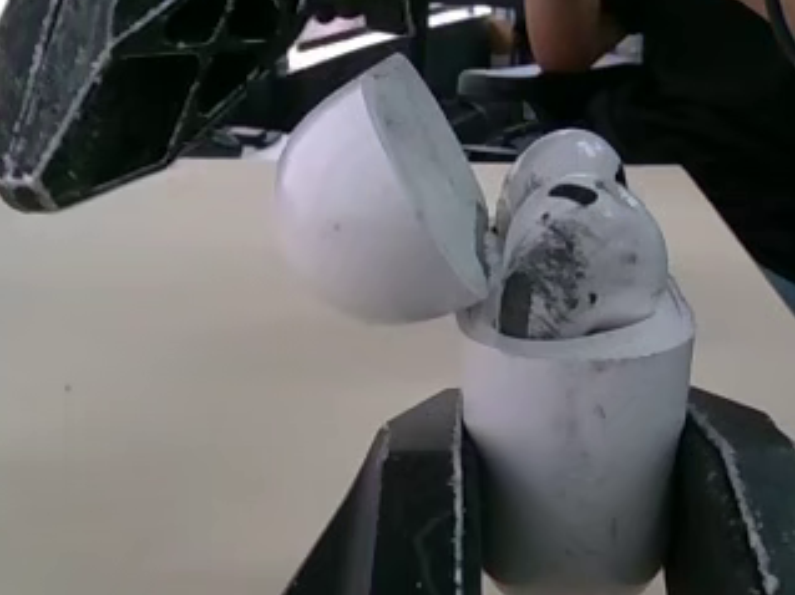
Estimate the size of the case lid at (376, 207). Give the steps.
Real span ≈ 1.9 cm
Endpoints: (320, 105), (436, 317)
Span in the image = √((436 − 320)² + (317 − 105)²) = 242 px
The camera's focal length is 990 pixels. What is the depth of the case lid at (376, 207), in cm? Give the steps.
Distance from the camera = focal length × real span ÷ span in the image = 990 × 1.9 ÷ 242 = 7.8 cm
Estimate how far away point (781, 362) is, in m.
0.35
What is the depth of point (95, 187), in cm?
9.3
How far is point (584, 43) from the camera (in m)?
1.05
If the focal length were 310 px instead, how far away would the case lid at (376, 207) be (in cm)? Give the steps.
Distance from the camera = focal length × real span ÷ span in the image = 310 × 1.9 ÷ 242 = 2.4 cm
